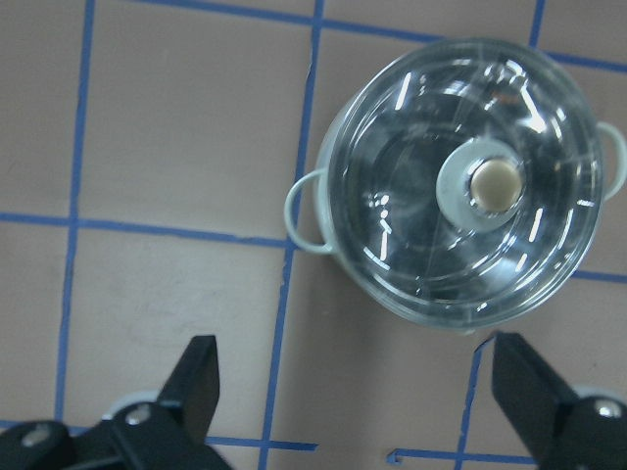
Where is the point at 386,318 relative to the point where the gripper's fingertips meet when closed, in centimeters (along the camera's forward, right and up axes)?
(35.6, 6.1, -5.7)

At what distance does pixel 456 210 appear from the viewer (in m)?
0.336

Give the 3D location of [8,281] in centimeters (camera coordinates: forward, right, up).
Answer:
(47.5, -32.6, -5.0)

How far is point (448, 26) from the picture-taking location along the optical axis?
0.491 metres

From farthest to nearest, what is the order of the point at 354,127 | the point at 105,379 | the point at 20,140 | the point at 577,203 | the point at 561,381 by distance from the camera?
the point at 105,379 > the point at 20,140 > the point at 577,203 > the point at 354,127 > the point at 561,381

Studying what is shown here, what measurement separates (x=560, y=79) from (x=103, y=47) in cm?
42.9

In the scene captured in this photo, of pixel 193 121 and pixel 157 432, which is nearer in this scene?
pixel 157 432

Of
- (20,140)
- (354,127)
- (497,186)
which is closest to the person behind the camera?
(497,186)

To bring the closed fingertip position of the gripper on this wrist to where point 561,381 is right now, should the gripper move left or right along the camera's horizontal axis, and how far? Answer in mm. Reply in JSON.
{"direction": "right", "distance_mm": 48}

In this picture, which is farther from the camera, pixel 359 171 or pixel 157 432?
pixel 359 171

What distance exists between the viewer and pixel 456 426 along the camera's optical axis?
0.546 meters

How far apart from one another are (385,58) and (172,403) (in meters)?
0.449

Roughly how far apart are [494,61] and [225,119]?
0.263 metres

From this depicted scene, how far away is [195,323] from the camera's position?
0.496 m

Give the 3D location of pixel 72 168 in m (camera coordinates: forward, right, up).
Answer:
(0.469, -0.256, 0.066)

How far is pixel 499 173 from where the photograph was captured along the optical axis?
31.5 centimetres

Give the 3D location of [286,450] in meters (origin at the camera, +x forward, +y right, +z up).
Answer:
(0.520, -0.040, -0.248)

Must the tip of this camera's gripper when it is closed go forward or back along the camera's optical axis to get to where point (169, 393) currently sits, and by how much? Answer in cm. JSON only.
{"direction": "back", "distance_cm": 4.9}

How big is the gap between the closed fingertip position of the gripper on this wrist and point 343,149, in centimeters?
23.5

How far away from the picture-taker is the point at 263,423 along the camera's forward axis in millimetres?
514

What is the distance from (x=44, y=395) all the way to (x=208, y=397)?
1.524ft

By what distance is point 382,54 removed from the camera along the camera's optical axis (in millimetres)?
482

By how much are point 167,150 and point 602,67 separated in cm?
48.2

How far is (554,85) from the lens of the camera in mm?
378

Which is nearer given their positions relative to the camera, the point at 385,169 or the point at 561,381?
the point at 561,381

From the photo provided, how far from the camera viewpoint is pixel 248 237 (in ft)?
1.615

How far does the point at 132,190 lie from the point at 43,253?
113mm
